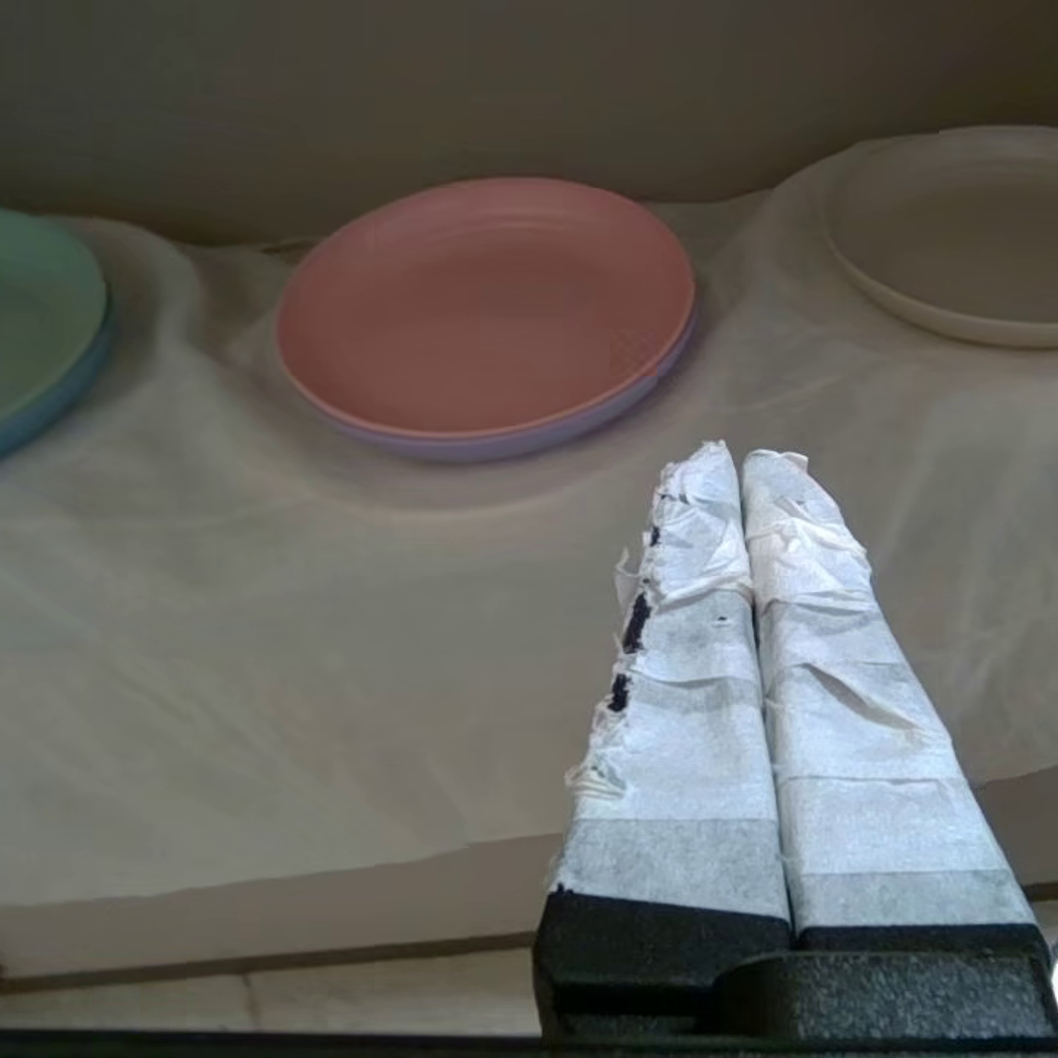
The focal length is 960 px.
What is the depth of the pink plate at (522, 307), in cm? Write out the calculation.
Actual span ~ 19.5 cm
Opposite edges: (289, 378), (689, 257)
Apparent span = sqrt((689 - 289)**2 + (378 - 257)**2) = 418 px
Distance = focal length * actual span / apparent span = 960 * 19.5 / 418 = 44.8 cm
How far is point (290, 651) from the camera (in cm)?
39.9
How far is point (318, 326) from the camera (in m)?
0.45
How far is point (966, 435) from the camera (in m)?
0.42
